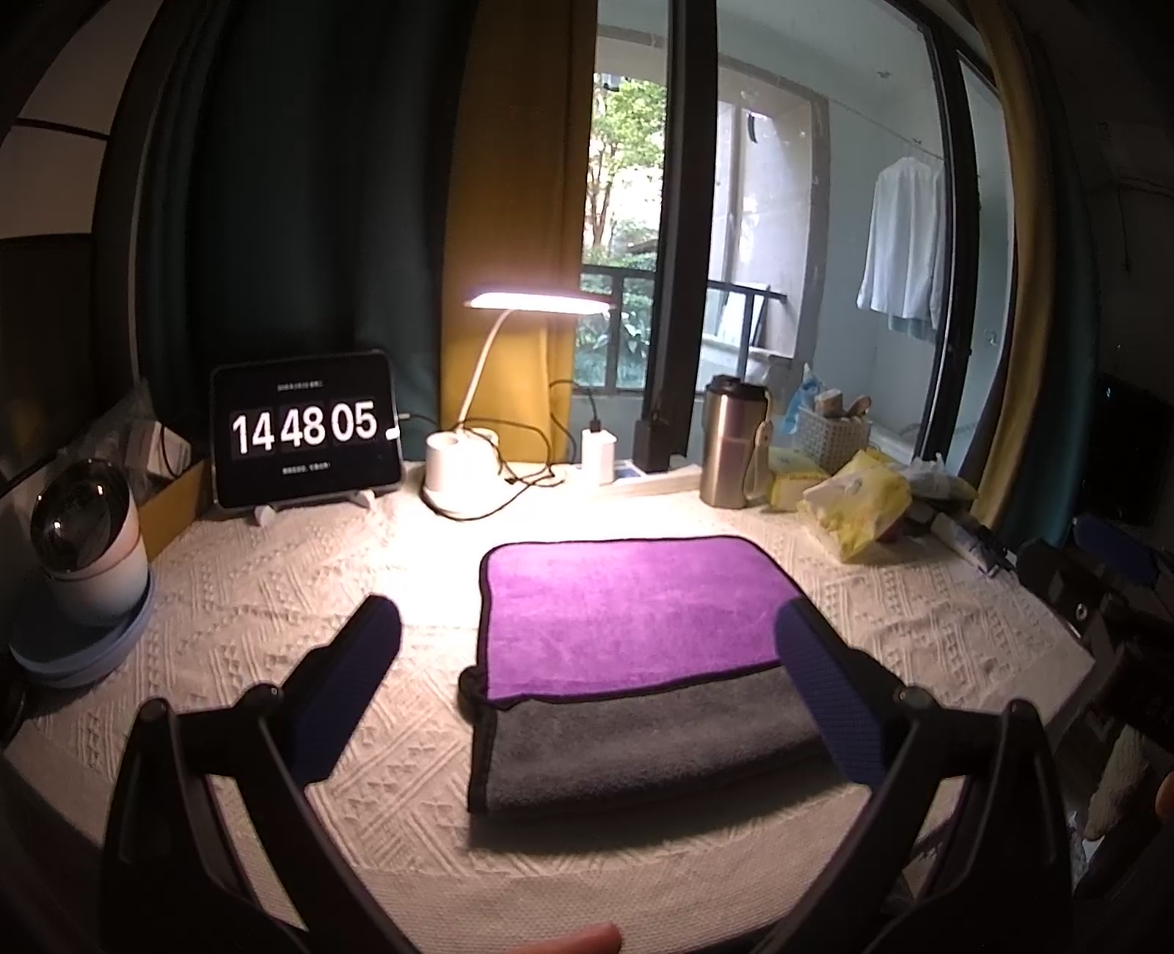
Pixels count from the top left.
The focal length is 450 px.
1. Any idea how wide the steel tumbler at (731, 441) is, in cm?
8.5 centimetres
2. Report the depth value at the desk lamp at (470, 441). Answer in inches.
21.6 inches
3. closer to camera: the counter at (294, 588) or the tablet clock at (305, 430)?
the counter
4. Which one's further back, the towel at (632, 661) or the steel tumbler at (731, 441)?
the steel tumbler
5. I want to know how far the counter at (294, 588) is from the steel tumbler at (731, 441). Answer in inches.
20.2 inches
